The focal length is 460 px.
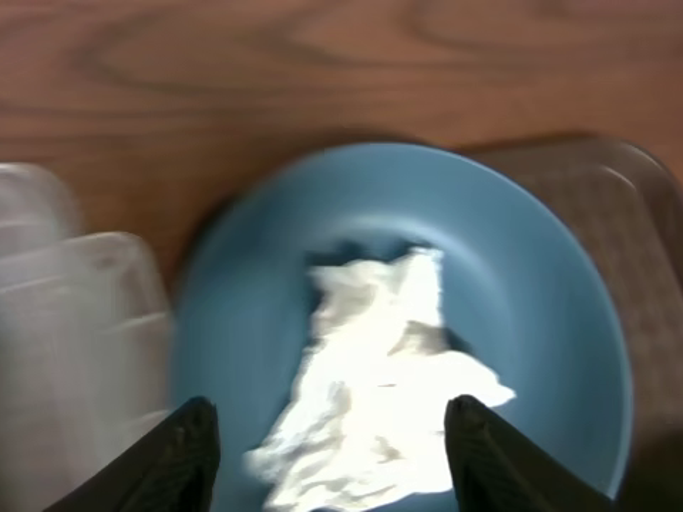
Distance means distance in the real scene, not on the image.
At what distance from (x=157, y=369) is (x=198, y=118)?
0.467 feet

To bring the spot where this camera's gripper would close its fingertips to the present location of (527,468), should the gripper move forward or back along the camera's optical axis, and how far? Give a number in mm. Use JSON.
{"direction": "back", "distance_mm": 31}

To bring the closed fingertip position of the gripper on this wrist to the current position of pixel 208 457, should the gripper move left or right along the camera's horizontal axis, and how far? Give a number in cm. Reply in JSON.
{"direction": "left", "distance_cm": 2.2}

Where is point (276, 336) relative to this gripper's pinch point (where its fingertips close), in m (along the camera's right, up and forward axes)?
(-0.030, -0.007, 0.142)

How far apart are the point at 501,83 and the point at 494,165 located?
0.065 meters

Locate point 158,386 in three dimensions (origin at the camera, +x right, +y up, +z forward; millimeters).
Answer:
(-89, -63, 222)

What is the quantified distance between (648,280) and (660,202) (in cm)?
5.2

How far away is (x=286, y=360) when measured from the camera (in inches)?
9.26

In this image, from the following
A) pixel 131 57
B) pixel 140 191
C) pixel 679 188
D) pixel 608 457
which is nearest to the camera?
pixel 608 457

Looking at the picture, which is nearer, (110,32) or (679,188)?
(110,32)

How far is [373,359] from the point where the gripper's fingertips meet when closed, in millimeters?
128

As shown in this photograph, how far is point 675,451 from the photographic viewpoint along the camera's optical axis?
256 mm

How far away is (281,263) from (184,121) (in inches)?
4.17

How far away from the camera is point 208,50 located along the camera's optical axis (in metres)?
0.279

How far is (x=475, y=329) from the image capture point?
25.1cm

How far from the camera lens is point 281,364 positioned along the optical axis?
0.234 m

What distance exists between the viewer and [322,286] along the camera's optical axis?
22.8 centimetres

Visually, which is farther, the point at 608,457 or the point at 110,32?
the point at 110,32

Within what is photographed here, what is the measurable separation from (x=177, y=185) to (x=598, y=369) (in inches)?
9.15

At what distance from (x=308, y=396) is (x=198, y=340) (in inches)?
2.30

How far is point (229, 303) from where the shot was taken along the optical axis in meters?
0.220

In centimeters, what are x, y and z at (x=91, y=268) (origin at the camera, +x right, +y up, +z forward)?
(-12.9, -0.6, 23.3)

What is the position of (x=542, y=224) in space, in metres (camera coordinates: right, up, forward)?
(0.097, 0.016, 0.226)

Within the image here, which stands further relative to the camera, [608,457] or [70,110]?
[70,110]

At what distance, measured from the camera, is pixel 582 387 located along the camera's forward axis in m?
0.220

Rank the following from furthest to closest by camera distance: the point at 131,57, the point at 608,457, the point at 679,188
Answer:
the point at 679,188 → the point at 131,57 → the point at 608,457

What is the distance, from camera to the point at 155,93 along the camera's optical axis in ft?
0.875
